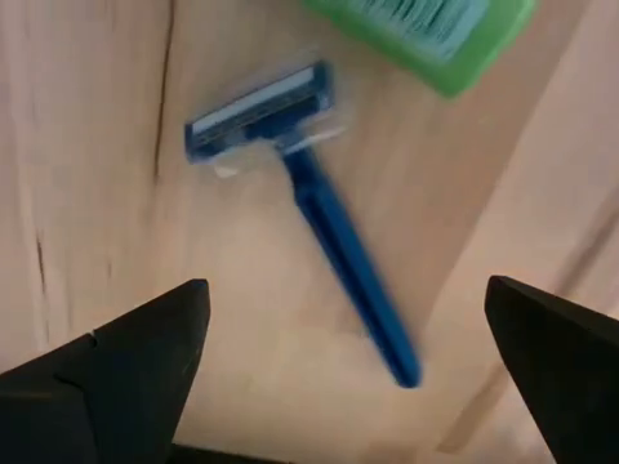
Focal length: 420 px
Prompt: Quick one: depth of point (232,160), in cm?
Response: 11.4 cm

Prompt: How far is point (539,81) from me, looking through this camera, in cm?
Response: 10.2 cm

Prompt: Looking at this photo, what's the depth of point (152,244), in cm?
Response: 12.7 cm

